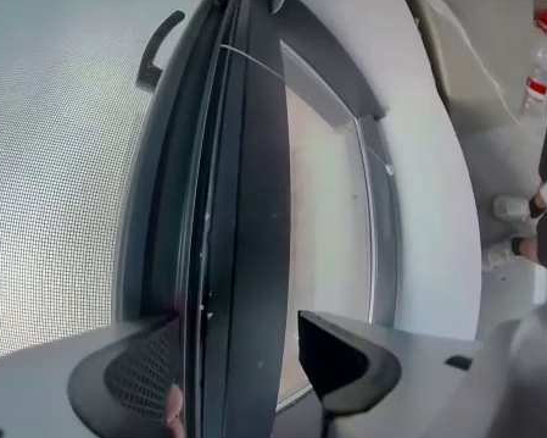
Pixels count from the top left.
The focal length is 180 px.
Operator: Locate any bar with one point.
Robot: <245, 162>
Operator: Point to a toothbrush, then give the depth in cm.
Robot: I can't see the toothbrush here.
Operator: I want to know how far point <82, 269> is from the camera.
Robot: 9.5 centimetres
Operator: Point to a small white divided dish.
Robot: This image doesn't seem to have a small white divided dish in it.
